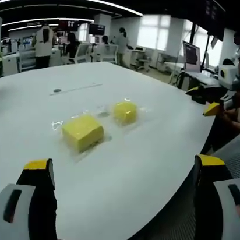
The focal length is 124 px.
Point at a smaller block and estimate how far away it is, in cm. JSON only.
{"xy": [124, 112], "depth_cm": 38.5}
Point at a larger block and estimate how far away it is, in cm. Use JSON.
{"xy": [82, 131], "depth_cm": 27.2}
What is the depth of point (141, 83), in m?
0.767
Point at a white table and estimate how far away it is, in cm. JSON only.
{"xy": [23, 108], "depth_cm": 36.4}
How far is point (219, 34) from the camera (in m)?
0.722
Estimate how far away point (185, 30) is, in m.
3.844
